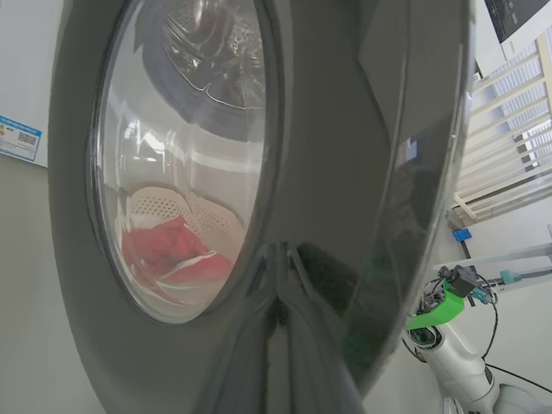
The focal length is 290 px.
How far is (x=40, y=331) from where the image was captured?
0.470 m

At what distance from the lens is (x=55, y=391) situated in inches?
17.79

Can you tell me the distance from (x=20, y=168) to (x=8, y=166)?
0.060 ft

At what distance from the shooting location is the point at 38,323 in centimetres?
47.2

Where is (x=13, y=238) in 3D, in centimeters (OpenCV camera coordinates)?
(-45.5, 5.5, 49.3)

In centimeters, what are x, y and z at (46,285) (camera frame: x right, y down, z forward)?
(-40.0, 13.8, 50.0)

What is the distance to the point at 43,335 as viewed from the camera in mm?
470

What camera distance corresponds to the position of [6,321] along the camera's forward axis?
1.460ft

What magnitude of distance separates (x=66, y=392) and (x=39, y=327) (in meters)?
0.115

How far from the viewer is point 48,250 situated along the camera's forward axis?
1.709 ft

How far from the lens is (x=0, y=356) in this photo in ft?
1.392

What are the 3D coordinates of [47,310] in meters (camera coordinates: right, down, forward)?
(-0.389, 0.178, 0.488)

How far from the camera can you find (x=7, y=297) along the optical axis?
0.457m

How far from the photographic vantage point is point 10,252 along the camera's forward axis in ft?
1.584
